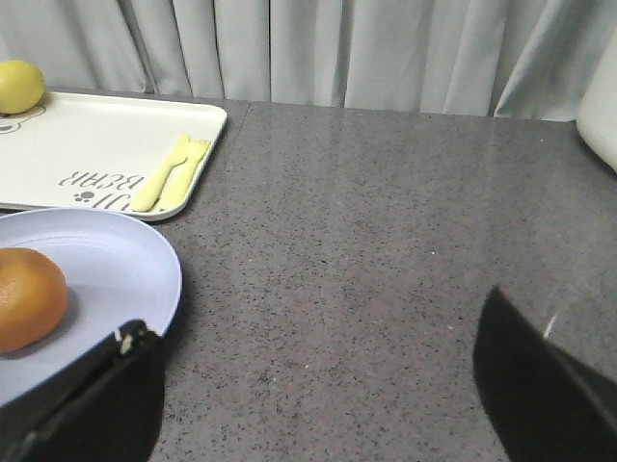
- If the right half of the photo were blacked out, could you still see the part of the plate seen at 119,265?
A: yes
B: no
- A
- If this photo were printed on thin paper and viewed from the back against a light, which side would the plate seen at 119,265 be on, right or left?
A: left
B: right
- B
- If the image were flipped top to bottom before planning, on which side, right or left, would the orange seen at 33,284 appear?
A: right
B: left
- B
